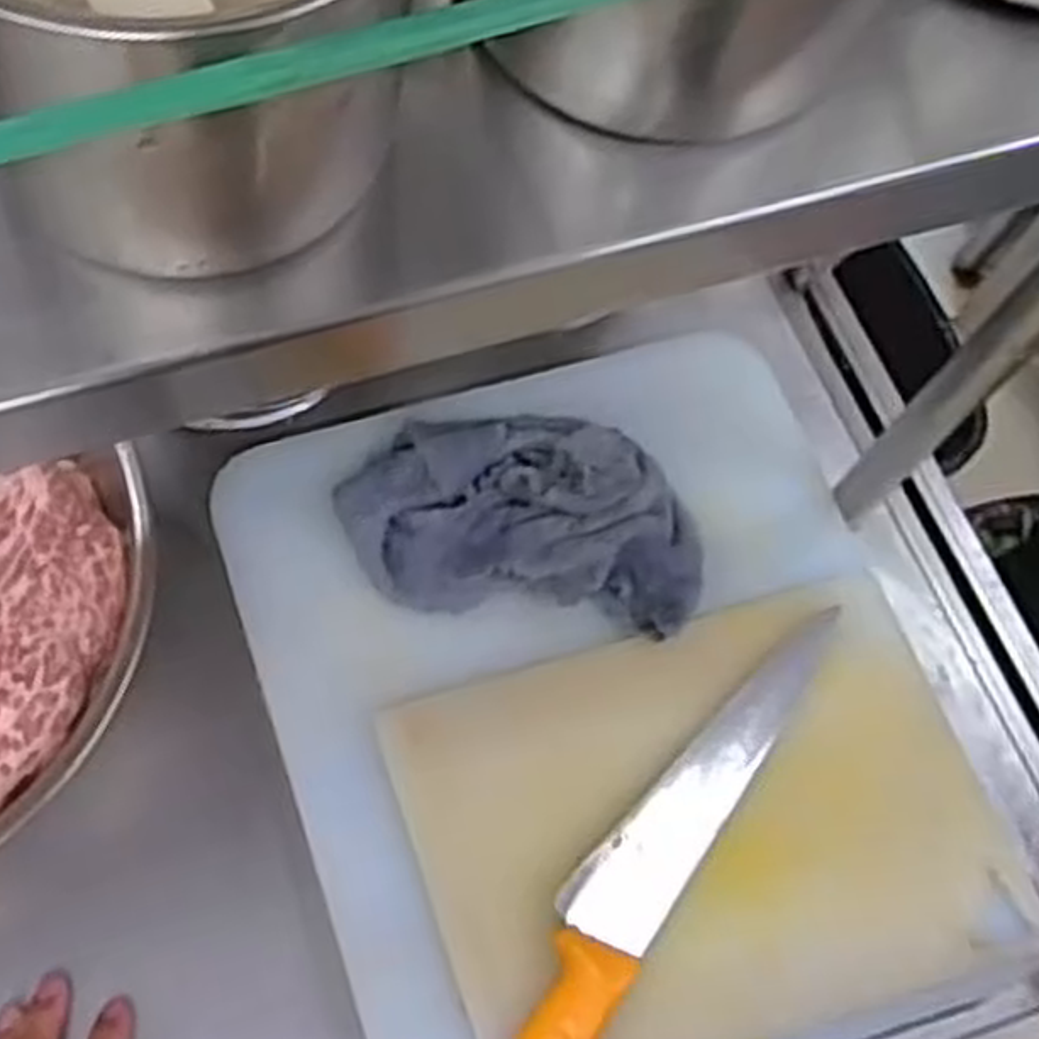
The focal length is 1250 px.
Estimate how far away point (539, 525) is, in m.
0.653
